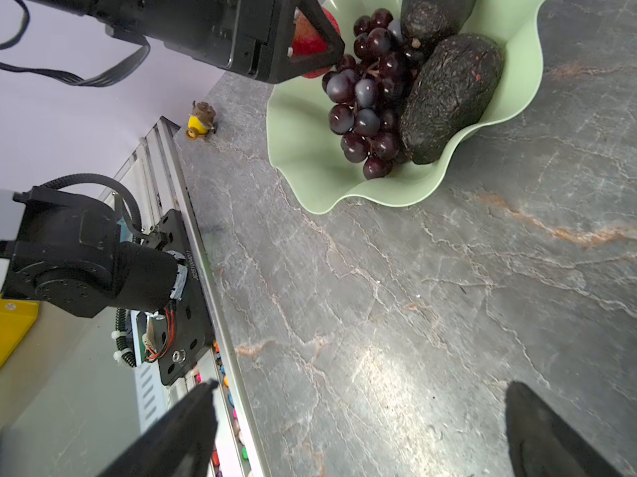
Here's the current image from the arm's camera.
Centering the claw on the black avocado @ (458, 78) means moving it 6.3 cm to the right and 6.4 cm up.
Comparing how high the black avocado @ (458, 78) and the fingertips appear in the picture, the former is higher.
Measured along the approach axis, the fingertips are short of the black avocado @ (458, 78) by 15.0 cm.
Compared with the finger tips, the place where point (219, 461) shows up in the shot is lower.
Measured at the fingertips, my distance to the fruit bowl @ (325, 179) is 18.5 cm.
